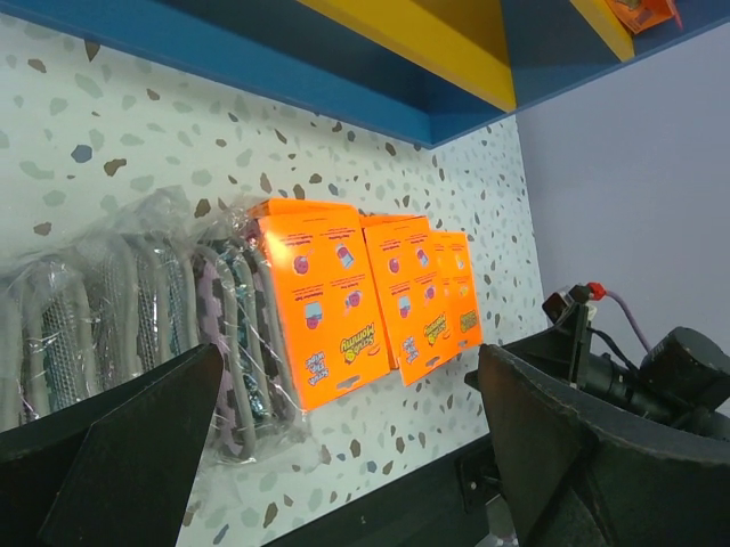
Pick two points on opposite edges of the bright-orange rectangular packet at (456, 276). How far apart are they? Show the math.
Actual size ≈ 15.0 cm
Opposite edges: (449, 232), (469, 347)
Size in the image = √((469 − 449)² + (347 − 232)²) = 117 px
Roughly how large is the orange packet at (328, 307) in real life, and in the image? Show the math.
Actual size ≈ 15.0 cm
Opposite edges: (307, 213), (347, 392)
Size in the image = √((347 − 307)² + (392 − 213)²) = 183 px
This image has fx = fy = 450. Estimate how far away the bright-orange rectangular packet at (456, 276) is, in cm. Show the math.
Depth = focal length × actual size / size in the image = 450 × 15.0 / 117 = 57.7 cm
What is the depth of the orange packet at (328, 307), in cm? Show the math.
Depth = focal length × actual size / size in the image = 450 × 15.0 / 183 = 36.9 cm
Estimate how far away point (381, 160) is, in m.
0.57
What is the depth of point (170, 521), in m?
0.11
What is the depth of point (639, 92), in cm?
76.4
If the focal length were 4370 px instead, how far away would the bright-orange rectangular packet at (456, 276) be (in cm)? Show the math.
Depth = focal length × actual size / size in the image = 4370 × 15.0 / 117 = 560.3 cm
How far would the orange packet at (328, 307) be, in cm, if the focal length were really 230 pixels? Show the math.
Depth = focal length × actual size / size in the image = 230 × 15.0 / 183 = 18.9 cm
